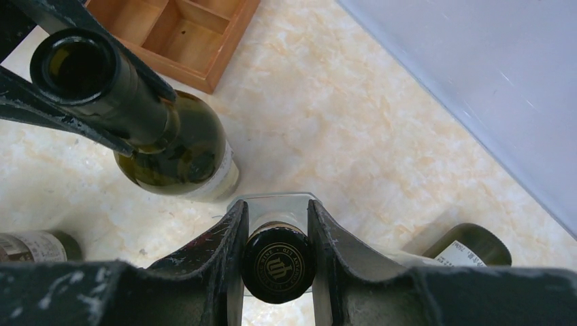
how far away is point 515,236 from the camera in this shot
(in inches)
Point 515,236 sits about 16.3 inches away.
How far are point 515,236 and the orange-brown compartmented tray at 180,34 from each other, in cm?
Straight line: 55.3 centimeters.
